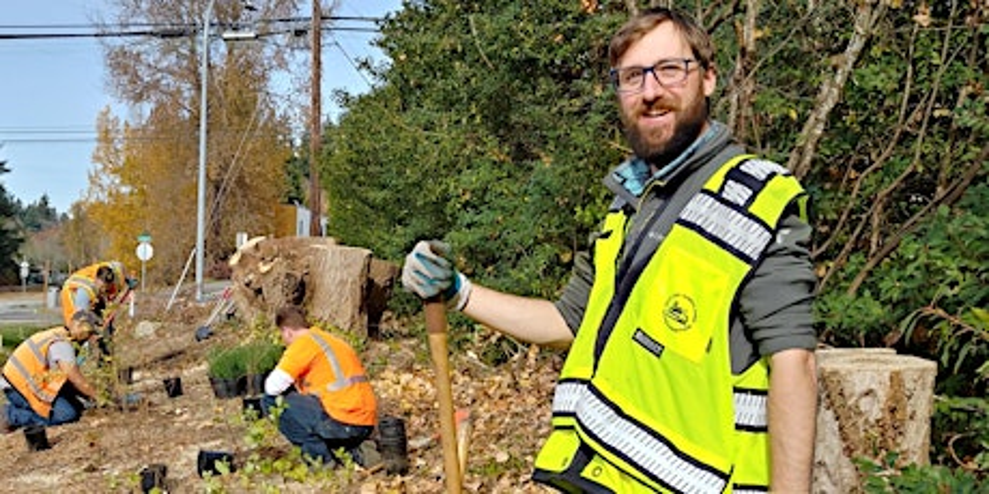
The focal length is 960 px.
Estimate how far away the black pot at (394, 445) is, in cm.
592.6
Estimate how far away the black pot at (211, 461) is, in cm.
614.8
